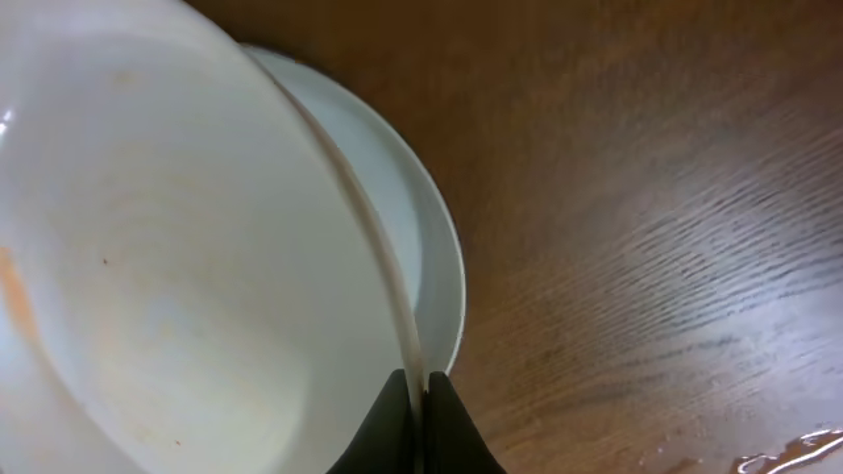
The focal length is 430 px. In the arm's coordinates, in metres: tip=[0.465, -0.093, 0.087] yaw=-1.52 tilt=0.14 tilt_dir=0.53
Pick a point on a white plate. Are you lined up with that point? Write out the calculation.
White plate: pixel (390, 171)
Spot straight below the gripper: (432, 251)
Gap right in the image ≈ -0.017 m
Gap up in the image ≈ 0.034 m
Image right, in the arm's axes = (cos(yaw), sin(yaw)) = (cos(-1.52), sin(-1.52)) = (0.051, -0.999)
Image up, in the arm's axes = (-sin(yaw), cos(yaw)) = (0.999, 0.051)
Move = gap right · image right + gap up · image up = -0.017 · (0.051, -0.999) + 0.034 · (0.999, 0.051) = (0.033, 0.019) m
Target = tip + move = (0.465, -0.093) + (0.033, 0.019) = (0.498, -0.074) m
Distance to move = √(0.033² + 0.019²) = 0.038 m
Lined up (within 0.02 m)? 0.038 ≥ 0.02, so no
